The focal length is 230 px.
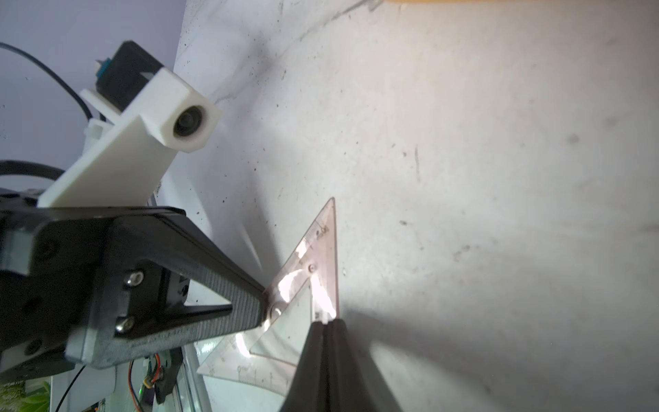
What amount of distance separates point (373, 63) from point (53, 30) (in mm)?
519

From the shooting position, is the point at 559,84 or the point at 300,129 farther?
the point at 300,129

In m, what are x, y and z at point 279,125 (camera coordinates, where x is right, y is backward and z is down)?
(-0.028, -0.142, -0.044)

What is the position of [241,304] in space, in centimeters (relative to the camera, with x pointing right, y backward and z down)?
(-4.3, -11.8, 4.8)

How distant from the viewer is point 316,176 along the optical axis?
0.12m

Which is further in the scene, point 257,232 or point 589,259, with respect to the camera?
point 257,232

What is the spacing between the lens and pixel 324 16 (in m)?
0.12

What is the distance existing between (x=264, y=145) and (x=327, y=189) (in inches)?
2.57

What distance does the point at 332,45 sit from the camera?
115 millimetres

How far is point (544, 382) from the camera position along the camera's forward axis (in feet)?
0.18

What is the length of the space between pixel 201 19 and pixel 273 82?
0.736 ft

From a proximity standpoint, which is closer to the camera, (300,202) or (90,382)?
(300,202)

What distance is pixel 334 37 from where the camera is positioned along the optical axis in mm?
114

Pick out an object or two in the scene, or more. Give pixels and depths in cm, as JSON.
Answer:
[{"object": "set square", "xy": [321, 249], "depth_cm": 11.1}]

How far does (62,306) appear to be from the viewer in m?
0.10

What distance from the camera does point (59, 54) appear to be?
0.35 metres

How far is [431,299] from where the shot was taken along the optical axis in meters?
0.07

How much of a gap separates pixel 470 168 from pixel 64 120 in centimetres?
59.5
